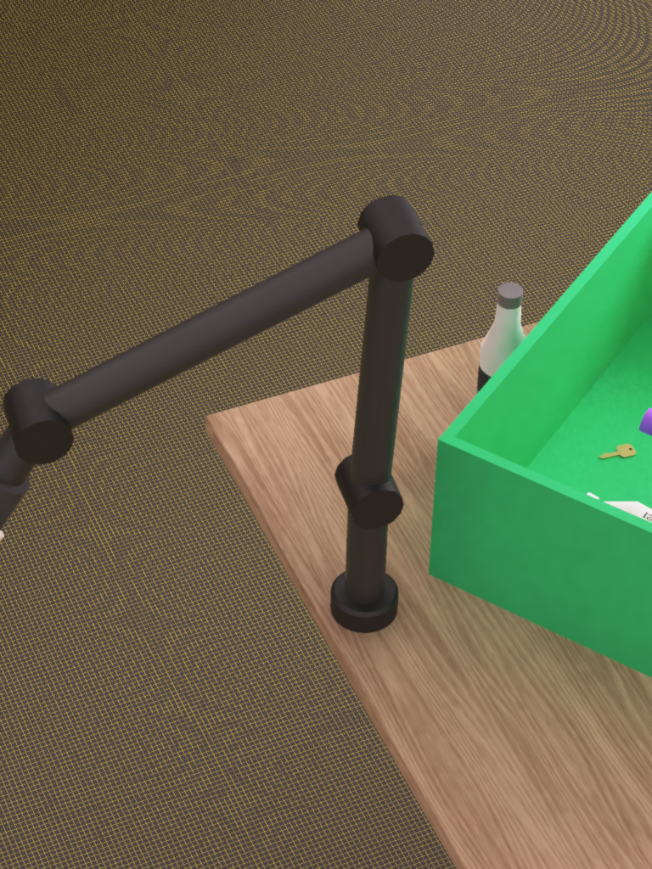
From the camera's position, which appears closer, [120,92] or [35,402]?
[35,402]

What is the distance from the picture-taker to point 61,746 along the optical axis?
3.496 m

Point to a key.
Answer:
[621,452]

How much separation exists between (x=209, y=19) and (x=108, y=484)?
1.478 meters

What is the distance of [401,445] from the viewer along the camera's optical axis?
2.777 metres

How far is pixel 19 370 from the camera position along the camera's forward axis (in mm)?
4129

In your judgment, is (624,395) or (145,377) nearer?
(145,377)

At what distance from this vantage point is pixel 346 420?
9.211ft

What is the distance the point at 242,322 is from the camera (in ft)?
7.196

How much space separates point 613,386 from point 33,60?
2361 mm

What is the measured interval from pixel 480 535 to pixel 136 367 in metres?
0.520

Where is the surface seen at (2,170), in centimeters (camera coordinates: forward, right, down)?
(456.9, -66.3, -54.3)

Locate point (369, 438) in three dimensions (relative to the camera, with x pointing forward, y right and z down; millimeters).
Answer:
(2359, 46, 4)

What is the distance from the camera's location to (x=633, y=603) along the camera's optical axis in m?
2.452

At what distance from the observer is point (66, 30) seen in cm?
494.3

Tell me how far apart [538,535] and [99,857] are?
1.171 metres

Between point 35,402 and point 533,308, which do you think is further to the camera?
point 533,308

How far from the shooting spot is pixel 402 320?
2253 mm
